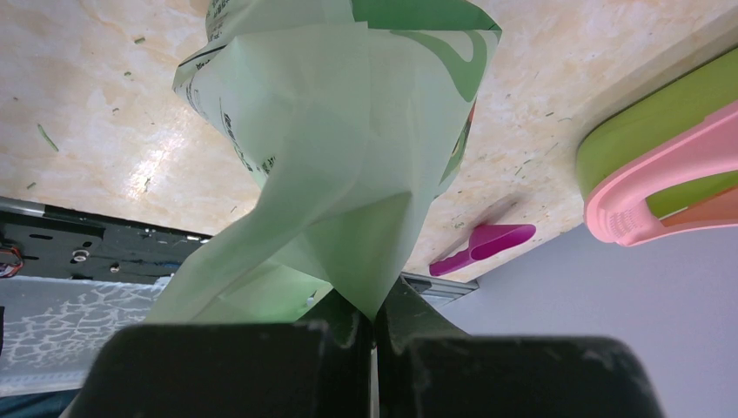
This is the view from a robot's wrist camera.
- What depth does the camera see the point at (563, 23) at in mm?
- approx. 307 mm
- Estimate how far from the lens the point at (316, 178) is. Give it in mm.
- approx. 91 mm
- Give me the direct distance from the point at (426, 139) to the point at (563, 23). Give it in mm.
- approx. 286 mm
